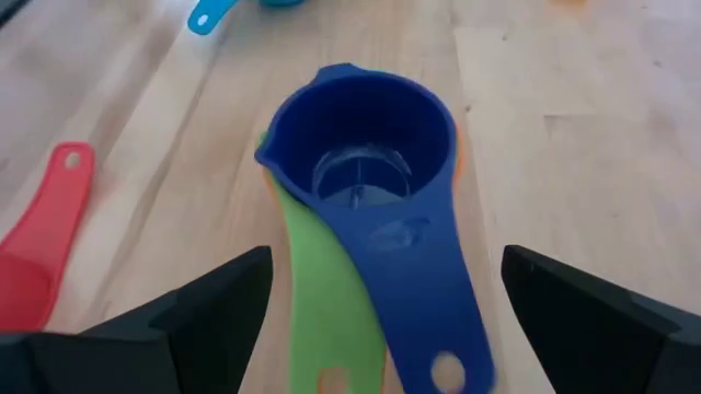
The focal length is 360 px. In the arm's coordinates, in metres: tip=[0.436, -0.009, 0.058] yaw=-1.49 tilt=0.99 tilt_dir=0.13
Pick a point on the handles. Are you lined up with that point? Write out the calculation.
Handles: pixel (404, 296)
Going straight down, the gripper lands at: (386, 267)
Offset right in the picture ≈ 0.005 m
Offset up in the picture ≈ -0.008 m
Picture right, in the arm's axes = (cos(yaw), sin(yaw)) = (cos(-1.49), sin(-1.49)) = (0.081, -0.997)
Picture up, in the arm's axes = (-sin(yaw), cos(yaw)) = (0.997, 0.081)
Move = offset right · picture right + offset up · picture up = 0.005 · (0.081, -0.997) + (-0.008) · (0.997, 0.081) = (-0.008, -0.006) m
Target = tip + move = (0.436, -0.009) + (-0.008, -0.006) = (0.428, -0.015) m
Length of the move = √((-0.008)² + (-0.006)²) = 0.010 m
Lined up (within 0.02 m)? 0.010 < 0.02, so yes
